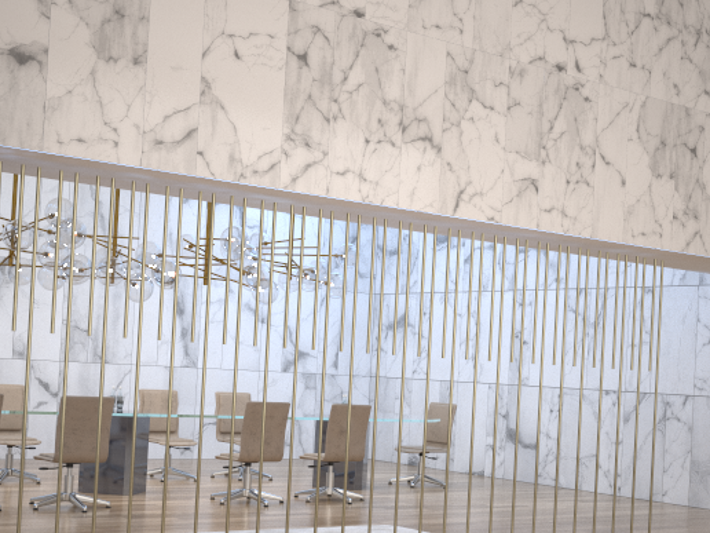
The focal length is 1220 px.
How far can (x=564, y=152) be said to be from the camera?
967 centimetres

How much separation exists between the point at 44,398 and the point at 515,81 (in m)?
8.48

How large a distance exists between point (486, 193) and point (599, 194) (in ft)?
4.08

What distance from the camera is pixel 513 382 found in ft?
52.6

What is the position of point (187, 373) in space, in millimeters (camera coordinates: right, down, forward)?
(-2283, 1469, 16624)

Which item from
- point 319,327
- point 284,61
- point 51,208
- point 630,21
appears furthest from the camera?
point 319,327

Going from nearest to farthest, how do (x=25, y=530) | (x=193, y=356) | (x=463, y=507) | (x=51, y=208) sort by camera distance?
1. (x=25, y=530)
2. (x=51, y=208)
3. (x=463, y=507)
4. (x=193, y=356)

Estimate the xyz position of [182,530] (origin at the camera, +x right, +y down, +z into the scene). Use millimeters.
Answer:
(-1366, 2087, 9538)

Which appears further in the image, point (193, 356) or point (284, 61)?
point (193, 356)

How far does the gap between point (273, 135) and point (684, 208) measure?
4.22m

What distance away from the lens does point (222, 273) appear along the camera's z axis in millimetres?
17009

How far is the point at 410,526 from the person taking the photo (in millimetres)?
10528

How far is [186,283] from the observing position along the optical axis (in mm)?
16669

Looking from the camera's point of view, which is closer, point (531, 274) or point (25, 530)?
point (25, 530)

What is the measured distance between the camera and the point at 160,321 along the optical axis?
25.5 ft

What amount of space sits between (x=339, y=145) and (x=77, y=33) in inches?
76.7

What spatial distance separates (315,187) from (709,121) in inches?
169

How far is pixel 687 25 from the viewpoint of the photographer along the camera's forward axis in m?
10.6

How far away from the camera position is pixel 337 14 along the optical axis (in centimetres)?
838

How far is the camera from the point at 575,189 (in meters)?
9.74

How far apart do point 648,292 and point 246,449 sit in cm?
552

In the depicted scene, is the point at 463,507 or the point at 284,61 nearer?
the point at 284,61

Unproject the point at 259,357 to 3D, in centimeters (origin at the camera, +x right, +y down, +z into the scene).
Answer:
(-136, 130, 1732)
